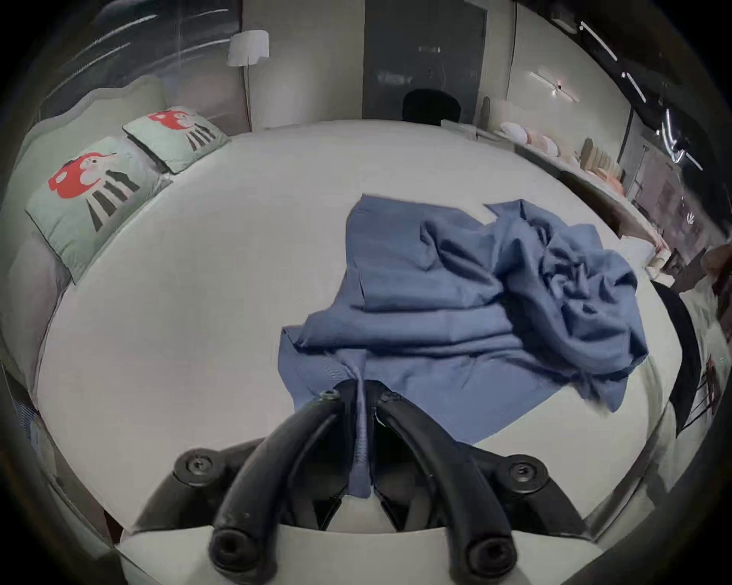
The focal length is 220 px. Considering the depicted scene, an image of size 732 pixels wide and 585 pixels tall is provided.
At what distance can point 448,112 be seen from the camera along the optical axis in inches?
51.09

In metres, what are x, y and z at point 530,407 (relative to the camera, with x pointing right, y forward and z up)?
(0.123, 0.117, -0.087)

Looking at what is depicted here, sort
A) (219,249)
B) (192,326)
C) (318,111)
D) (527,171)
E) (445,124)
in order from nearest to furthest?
(192,326) < (219,249) < (527,171) < (445,124) < (318,111)

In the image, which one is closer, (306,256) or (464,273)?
(464,273)

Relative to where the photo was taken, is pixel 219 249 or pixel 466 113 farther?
pixel 466 113

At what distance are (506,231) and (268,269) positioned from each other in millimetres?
236

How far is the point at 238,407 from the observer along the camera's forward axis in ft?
0.374

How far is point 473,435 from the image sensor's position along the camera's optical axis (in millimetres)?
111

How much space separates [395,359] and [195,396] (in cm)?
15.0

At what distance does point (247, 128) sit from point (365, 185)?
2.519m

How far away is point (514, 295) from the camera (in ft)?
0.535

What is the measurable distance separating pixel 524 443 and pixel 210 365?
0.785 ft

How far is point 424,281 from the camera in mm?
170

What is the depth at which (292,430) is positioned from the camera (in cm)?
6.2

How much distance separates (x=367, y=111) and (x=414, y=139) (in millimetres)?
2138

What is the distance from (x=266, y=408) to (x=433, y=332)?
0.399 ft

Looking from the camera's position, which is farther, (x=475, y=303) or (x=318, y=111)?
(x=318, y=111)

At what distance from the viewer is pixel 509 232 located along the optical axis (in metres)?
0.177

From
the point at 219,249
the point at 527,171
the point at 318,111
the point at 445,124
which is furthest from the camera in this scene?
the point at 318,111

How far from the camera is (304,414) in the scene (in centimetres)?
7.2

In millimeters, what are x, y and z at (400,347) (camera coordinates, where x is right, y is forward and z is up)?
(23, 141, -37)

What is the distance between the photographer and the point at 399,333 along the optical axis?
5.53 inches

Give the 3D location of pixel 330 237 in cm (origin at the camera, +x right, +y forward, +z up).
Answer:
(-3.8, 22.1, 5.7)
